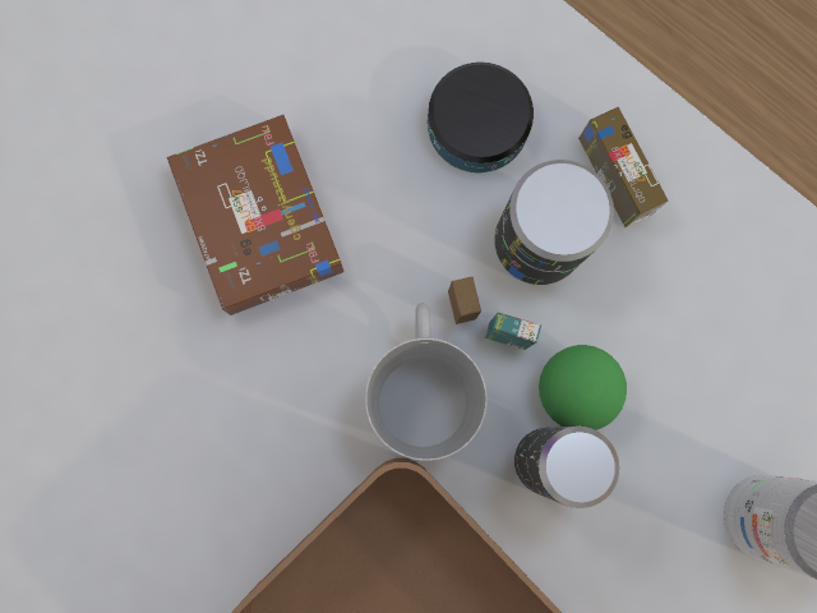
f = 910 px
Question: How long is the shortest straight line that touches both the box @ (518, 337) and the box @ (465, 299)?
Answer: 1.1 cm

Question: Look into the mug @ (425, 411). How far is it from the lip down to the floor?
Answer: 8.8 cm

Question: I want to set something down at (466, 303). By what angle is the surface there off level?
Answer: 0°

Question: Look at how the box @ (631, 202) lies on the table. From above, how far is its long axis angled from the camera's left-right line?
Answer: 64°

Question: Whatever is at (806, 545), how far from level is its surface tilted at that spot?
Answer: 0°

